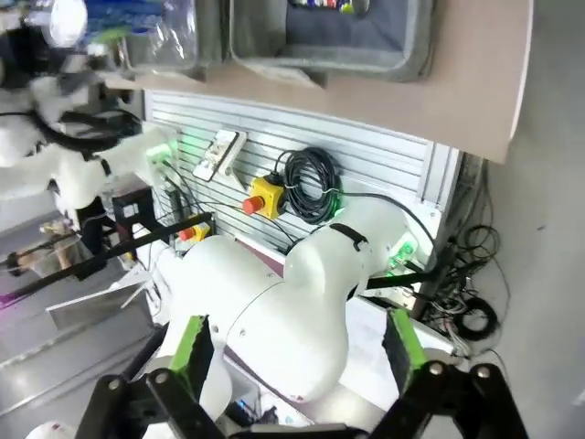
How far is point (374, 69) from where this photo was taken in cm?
32.7

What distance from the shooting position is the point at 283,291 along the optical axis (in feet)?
1.274

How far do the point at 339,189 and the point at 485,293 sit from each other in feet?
3.262

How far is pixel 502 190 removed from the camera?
3.495ft

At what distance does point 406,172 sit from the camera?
0.574m

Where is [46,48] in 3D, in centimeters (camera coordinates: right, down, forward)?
(-24.3, -17.6, 22.3)

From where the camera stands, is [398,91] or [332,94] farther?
[332,94]

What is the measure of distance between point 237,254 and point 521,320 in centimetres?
133.9

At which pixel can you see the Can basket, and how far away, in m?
(320, 46), 0.440 m

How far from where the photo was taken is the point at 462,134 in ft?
1.206

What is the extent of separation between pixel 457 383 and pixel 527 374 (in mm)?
1655

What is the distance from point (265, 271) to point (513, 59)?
0.409 metres

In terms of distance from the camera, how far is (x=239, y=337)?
35.6 cm

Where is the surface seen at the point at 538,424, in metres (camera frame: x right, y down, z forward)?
(1.320, 1.062, 1.147)

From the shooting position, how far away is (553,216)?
952 mm

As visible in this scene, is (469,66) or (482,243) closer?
(469,66)

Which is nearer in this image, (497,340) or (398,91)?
(398,91)

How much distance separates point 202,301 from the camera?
384 millimetres
